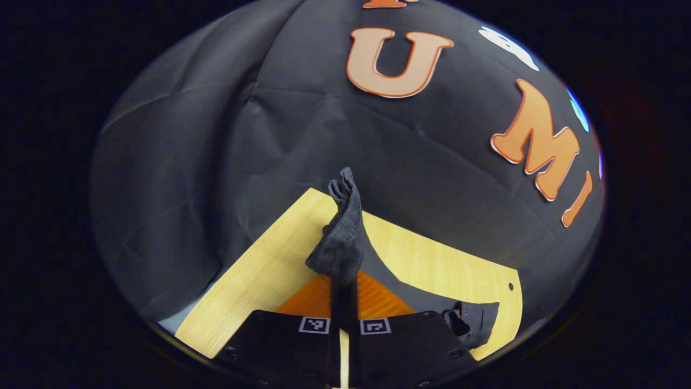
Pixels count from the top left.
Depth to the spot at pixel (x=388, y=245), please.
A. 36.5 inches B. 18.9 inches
B.
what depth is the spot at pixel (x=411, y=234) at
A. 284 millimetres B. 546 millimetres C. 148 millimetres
B.
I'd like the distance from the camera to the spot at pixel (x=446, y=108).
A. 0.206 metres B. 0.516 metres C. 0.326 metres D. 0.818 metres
C.
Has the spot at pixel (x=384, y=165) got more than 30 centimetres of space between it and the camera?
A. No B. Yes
B.
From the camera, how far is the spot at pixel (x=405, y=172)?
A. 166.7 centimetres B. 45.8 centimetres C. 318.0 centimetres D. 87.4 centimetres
B.
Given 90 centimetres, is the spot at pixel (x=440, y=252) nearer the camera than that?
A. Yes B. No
A.
